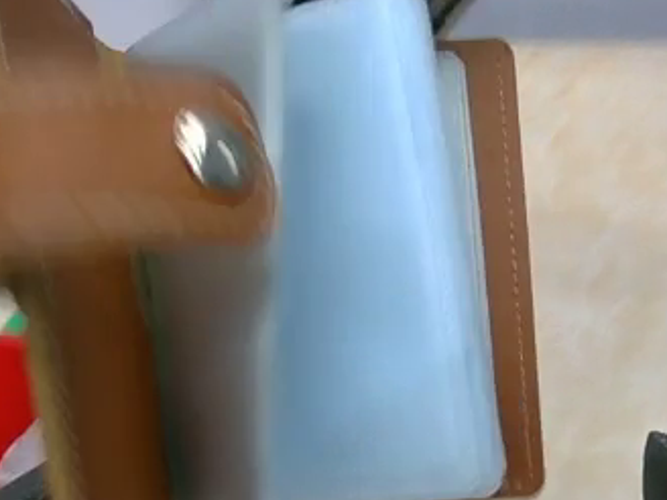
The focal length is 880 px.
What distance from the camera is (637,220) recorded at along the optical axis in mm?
640

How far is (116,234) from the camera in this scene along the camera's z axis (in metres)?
0.088

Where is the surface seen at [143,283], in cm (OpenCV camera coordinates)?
(-2.3, 0.4, 10.7)

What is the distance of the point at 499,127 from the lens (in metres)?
0.192

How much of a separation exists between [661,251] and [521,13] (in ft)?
1.279

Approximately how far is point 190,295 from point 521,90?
0.751 meters

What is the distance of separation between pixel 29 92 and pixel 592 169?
65.9 cm

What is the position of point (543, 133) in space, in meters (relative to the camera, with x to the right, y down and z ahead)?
(0.180, -0.099, 0.755)

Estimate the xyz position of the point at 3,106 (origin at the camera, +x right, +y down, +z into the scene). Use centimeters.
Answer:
(-3.1, -1.3, 8.6)

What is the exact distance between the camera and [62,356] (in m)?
0.093

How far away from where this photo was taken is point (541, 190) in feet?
2.292

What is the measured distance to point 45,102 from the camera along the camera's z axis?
3.44 inches

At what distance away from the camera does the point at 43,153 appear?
0.086 metres

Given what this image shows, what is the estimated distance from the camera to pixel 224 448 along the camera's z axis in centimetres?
10.6

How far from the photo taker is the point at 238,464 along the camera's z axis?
4.17 inches
